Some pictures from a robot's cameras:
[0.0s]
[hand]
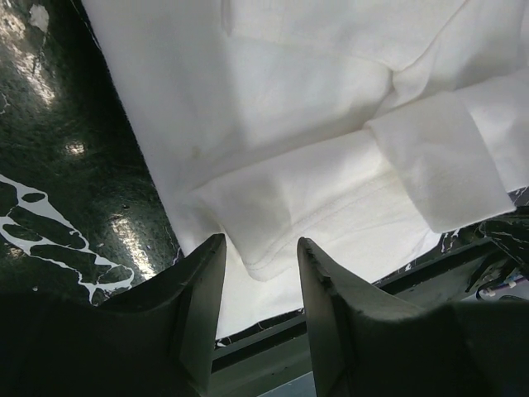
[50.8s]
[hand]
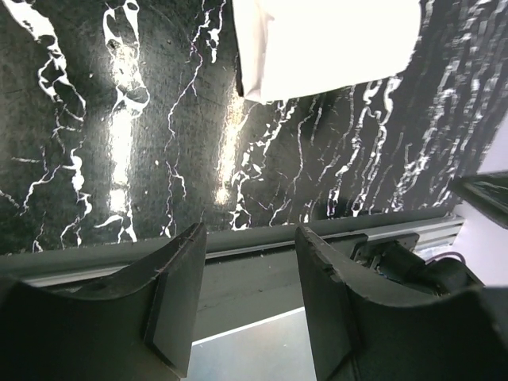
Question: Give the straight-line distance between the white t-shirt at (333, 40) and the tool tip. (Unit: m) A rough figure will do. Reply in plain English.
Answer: The white t-shirt at (333, 40) is 0.22 meters away.

